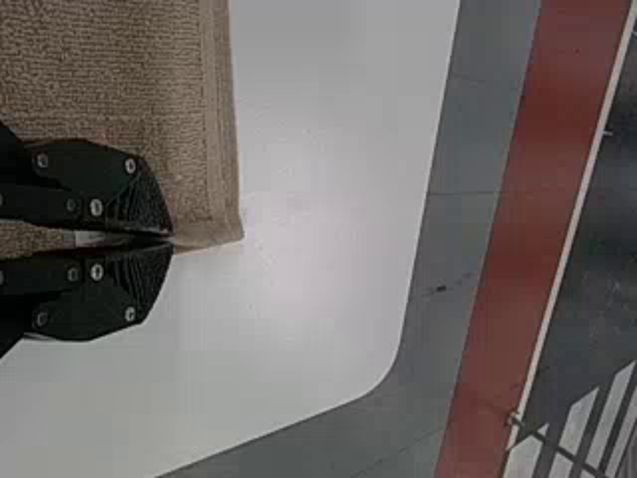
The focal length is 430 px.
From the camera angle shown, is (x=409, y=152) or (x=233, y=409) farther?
(x=409, y=152)

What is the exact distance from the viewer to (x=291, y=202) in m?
0.255

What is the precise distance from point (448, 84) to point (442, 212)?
47.0 centimetres

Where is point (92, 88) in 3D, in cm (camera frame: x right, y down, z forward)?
(-9.2, -6.1, 17.4)

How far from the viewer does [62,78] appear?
16.7cm

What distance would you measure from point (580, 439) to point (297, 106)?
474.6 cm

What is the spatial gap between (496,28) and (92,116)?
1.736 m

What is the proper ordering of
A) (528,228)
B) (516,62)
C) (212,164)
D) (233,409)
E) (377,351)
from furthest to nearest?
(528,228) > (516,62) > (377,351) > (233,409) > (212,164)

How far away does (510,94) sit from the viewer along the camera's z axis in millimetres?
1739

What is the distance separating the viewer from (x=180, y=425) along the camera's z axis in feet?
0.829

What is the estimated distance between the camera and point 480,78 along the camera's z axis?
5.242 feet

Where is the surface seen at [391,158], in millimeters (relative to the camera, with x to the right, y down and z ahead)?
(49, -55, 293)

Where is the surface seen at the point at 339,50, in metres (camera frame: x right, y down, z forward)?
(0.012, -0.107, 0.245)

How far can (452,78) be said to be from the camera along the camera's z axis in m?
1.501

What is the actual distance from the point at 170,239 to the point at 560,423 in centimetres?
405.6

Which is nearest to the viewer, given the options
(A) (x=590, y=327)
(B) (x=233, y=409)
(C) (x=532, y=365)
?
(B) (x=233, y=409)

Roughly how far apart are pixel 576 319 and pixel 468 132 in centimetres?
204.2

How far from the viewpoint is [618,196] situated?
9.230 feet

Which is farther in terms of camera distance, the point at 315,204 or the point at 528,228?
the point at 528,228

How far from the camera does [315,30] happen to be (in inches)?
9.15

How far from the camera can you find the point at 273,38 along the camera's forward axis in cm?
21.9

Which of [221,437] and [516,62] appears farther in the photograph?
[516,62]

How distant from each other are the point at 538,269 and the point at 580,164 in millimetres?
612
